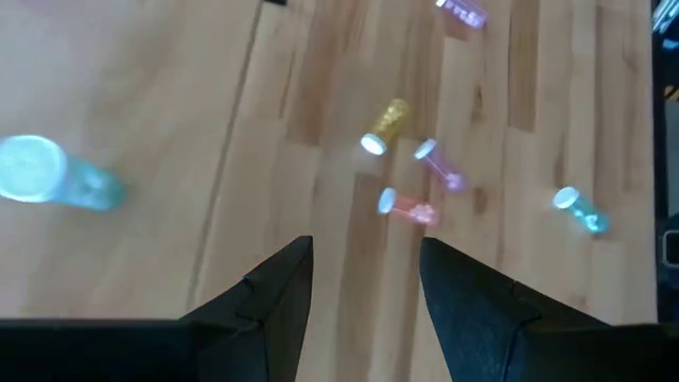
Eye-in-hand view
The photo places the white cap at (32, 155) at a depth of 0.137 metres.
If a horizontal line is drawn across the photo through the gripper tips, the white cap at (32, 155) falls above it.
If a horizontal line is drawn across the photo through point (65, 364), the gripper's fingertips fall above it.
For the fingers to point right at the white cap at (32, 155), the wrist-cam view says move up.
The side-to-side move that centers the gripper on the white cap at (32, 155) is 0.135 metres to the left.
